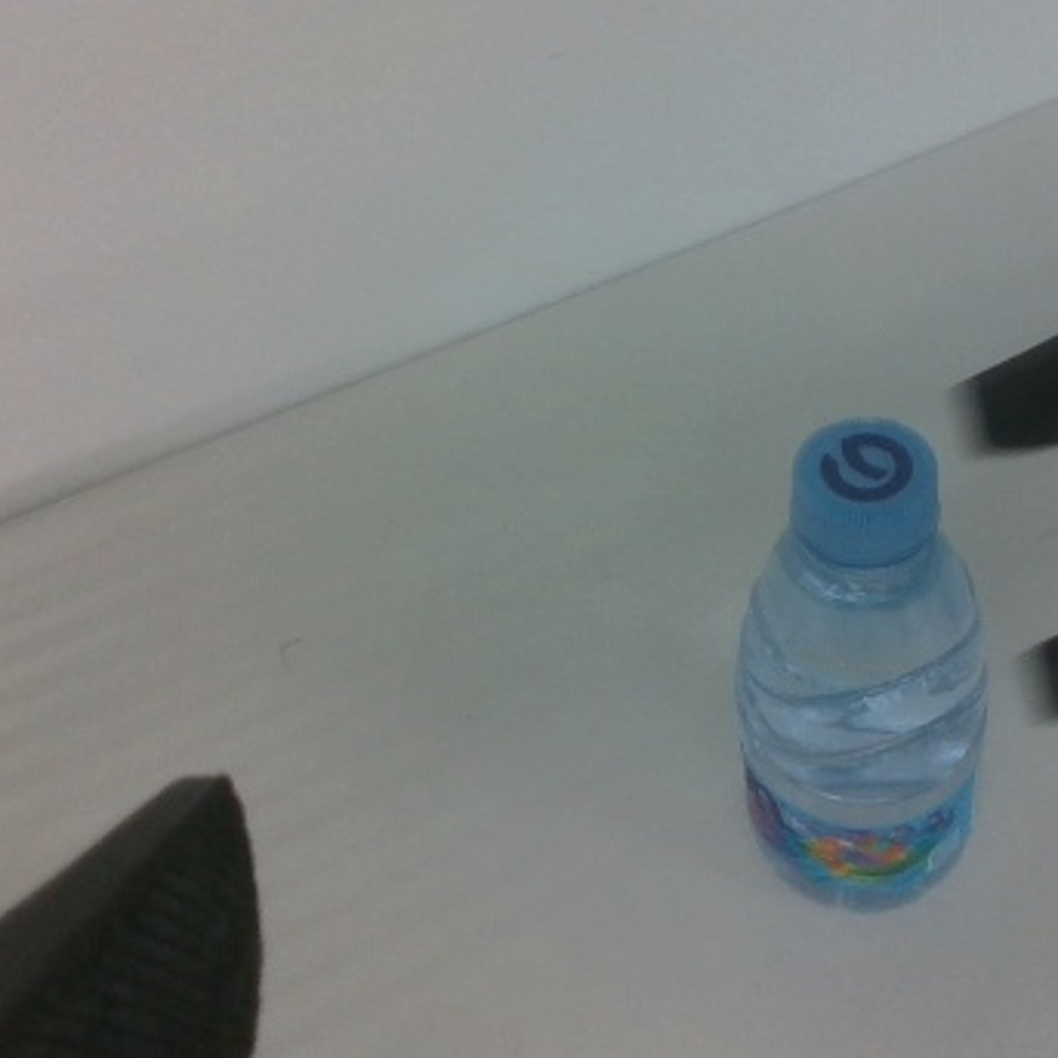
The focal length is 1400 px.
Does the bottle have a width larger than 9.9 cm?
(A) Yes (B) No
B
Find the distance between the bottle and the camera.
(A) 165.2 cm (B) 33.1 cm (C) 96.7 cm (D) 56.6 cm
B
